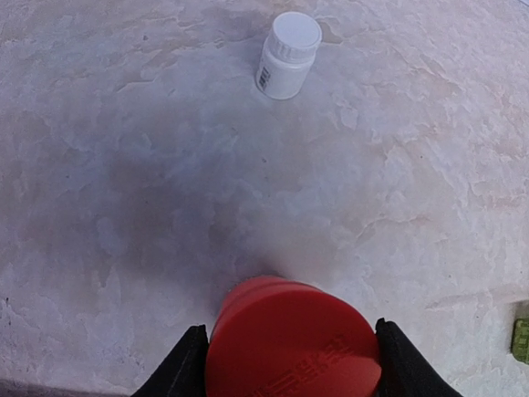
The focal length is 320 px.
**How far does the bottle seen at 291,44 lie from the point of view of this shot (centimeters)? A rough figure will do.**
The bottle seen at 291,44 sits about 17 cm away.

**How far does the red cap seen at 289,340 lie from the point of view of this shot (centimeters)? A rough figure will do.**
The red cap seen at 289,340 sits about 8 cm away.

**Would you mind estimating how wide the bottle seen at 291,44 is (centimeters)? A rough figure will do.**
Maybe 3 cm.

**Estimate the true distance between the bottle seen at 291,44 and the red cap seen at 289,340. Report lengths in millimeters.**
147 mm

